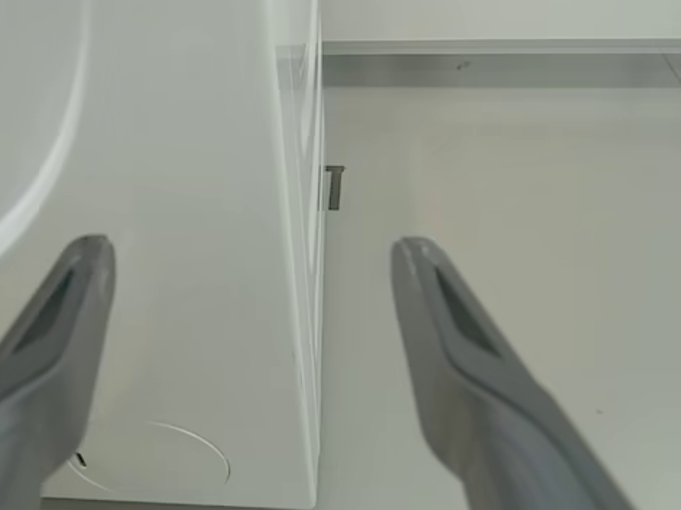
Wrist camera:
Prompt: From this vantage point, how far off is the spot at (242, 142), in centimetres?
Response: 28.5 centimetres

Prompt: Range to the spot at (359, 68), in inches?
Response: 39.3 inches

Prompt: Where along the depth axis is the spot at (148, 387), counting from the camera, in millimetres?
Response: 389 millimetres

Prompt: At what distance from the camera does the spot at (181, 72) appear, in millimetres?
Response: 263 millimetres

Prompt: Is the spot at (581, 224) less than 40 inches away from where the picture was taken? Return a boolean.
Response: true

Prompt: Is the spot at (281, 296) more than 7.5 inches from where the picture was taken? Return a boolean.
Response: true

